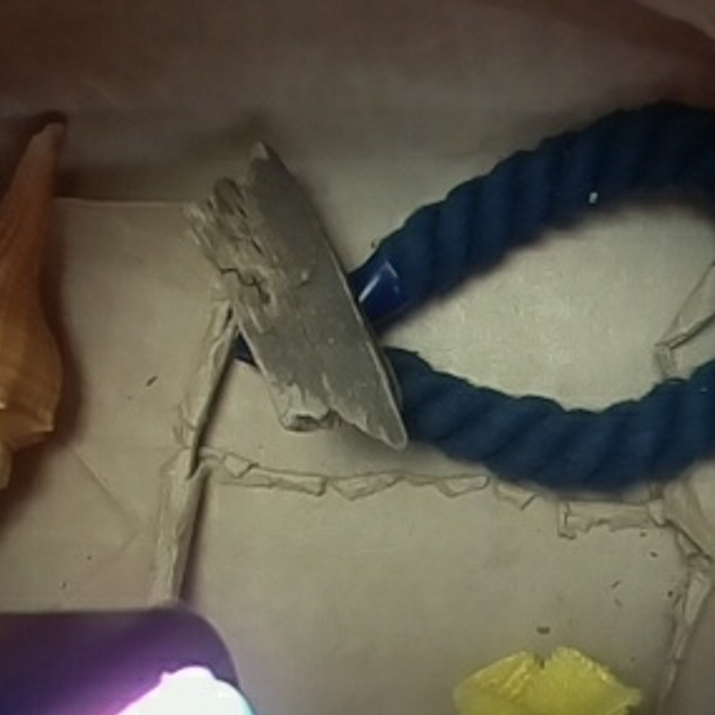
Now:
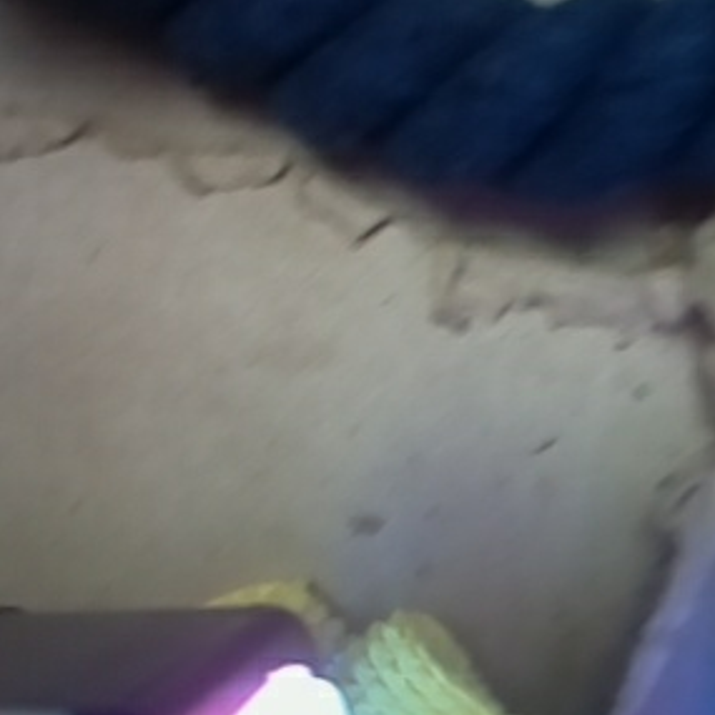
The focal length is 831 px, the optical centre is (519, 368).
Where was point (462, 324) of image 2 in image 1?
[572, 536]
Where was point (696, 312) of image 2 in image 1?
[669, 521]
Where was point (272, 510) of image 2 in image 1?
[503, 629]
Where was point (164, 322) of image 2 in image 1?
[446, 555]
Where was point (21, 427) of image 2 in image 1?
[392, 609]
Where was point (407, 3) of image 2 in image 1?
[535, 428]
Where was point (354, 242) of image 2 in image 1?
[521, 507]
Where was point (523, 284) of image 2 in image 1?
[595, 515]
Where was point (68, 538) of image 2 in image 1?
[419, 653]
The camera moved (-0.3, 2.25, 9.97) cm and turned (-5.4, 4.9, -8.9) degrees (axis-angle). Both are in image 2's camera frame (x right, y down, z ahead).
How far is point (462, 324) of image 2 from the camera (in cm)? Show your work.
Match in image 1: (572, 536)
Lens distortion: small
Corrected for the turn = (572, 536) rotated by (5.4, -4.9, 8.9) degrees = (481, 457)
Disparity in y = 457 - 324 = 133 px
Pixels from centre = 457 - 368 = 89 px
Depth = (focal length × move down - pixels from centre × move ahead) / disparity = (831 × 2.25 - 89 × 9.97) / 133 = (1869.75 - 887.33) / 133 = 982.42 / 133 = 7.4 cm
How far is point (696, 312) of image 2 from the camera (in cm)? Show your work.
Match in image 1: (669, 521)
Lens distortion: small
Corrected for the turn = (669, 521) rotated by (5.4, -4.9, 8.9) degrees = (576, 456)
Disparity in y = 456 - 312 = 144 px
Pixels from centre = 456 - 368 = 88 px
Depth = (focal length × move down - pixels from centre × move ahead) / disparity = (831 × 2.25 - 88 × 9.97) / 144 = (1869.75 - 877.36) / 144 = 992.39 / 144 = 6.9 cm
